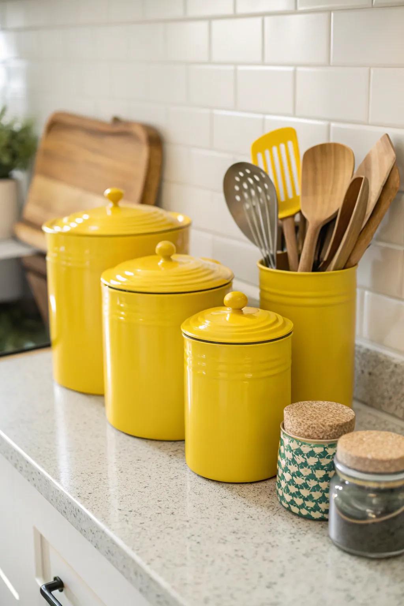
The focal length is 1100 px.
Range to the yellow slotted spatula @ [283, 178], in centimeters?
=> About 126.9 centimeters.
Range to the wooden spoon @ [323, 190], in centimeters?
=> About 120.4 centimeters.
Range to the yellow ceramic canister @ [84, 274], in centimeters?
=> About 126.9 centimeters.
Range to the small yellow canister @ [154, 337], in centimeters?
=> About 116.1 centimeters.
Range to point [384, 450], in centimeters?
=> About 98.8 centimeters.
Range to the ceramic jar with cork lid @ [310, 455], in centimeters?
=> About 103.8 centimeters.
